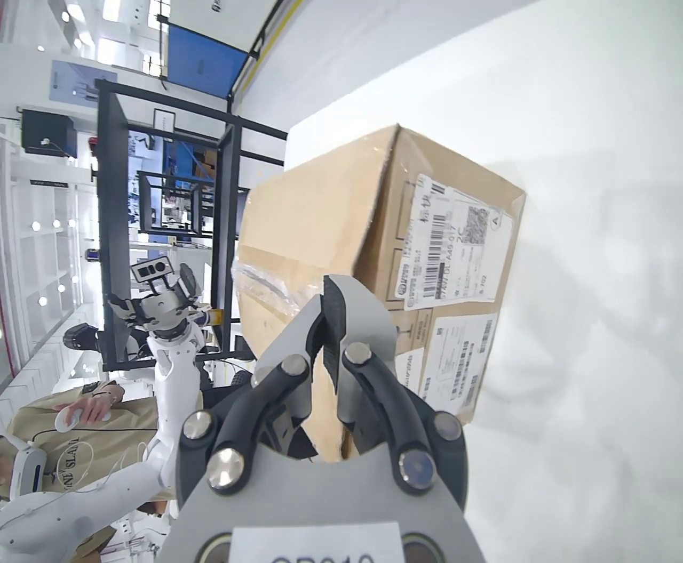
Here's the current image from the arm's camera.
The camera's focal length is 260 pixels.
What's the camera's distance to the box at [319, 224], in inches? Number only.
7.0
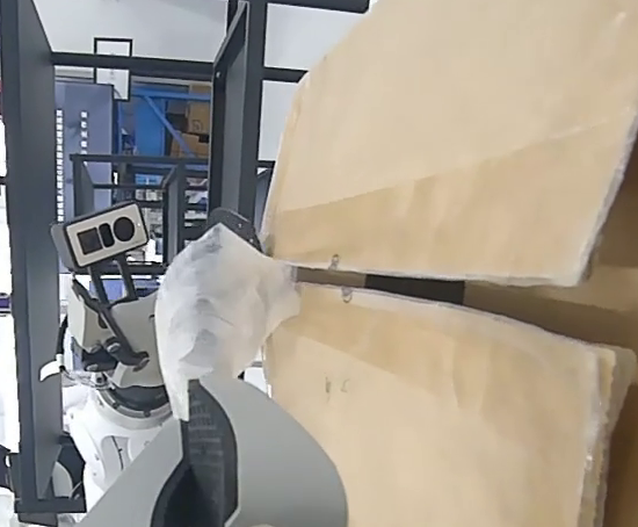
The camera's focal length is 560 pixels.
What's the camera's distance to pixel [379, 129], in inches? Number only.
9.1
